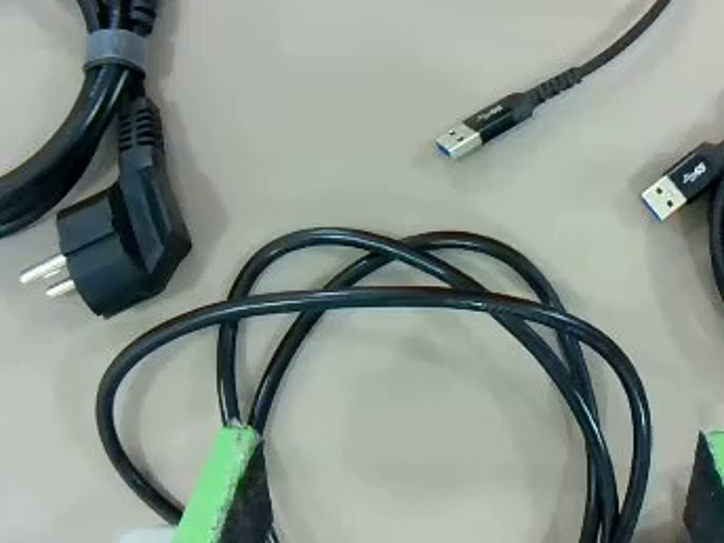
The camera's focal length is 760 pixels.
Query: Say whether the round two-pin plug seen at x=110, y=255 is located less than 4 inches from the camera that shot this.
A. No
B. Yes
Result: A
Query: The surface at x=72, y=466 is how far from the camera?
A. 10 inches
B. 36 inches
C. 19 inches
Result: A
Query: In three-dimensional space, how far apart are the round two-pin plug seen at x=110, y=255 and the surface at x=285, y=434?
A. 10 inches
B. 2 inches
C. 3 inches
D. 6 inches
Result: C
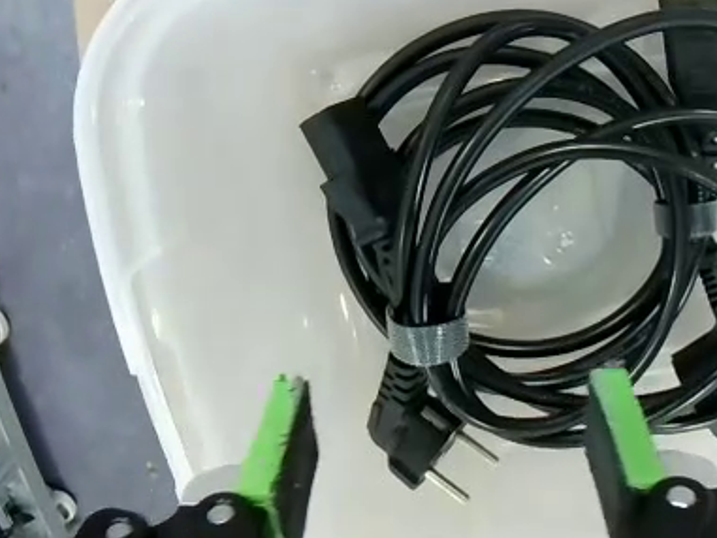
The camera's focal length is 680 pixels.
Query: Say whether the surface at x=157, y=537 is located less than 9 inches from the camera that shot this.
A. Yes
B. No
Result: A
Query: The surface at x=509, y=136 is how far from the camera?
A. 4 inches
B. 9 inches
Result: B
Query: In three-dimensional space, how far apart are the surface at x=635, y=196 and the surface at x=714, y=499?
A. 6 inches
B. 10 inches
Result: A
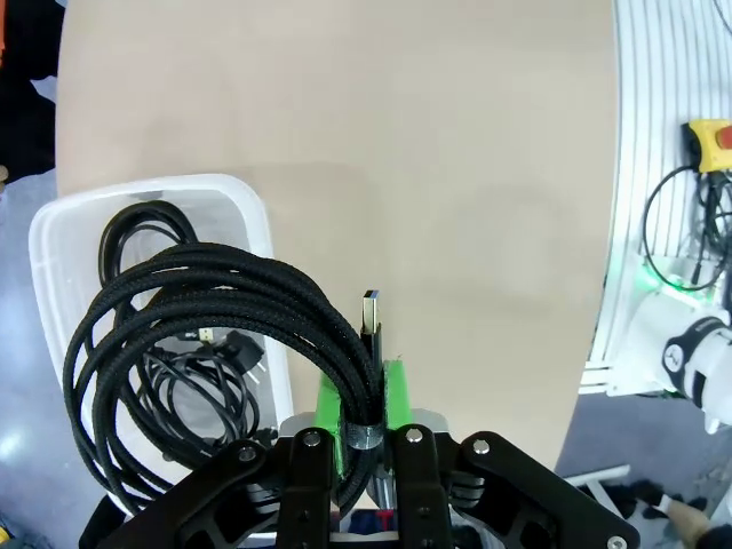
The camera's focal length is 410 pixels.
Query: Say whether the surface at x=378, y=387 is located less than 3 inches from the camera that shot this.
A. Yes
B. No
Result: B
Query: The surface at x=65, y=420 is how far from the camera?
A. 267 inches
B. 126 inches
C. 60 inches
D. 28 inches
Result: C
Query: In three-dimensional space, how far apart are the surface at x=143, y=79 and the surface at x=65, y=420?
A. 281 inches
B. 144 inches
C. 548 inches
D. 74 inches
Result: D
